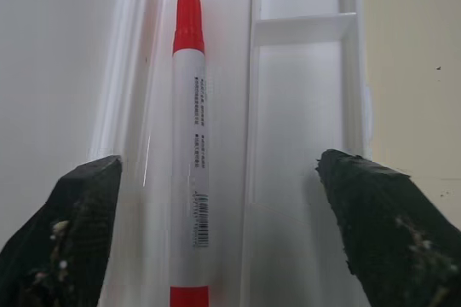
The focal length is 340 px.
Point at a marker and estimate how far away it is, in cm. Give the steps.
Location: (190, 243)
Endpoints: (173, 149), (207, 149)
Apparent span = 207 - 173 = 34 px
True span: about 1.3 cm
Distance = focal length * true span / apparent span = 340 * 1.3 / 34 = 13.0 cm
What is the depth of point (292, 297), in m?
0.11
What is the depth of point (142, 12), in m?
0.16
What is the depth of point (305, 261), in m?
0.12
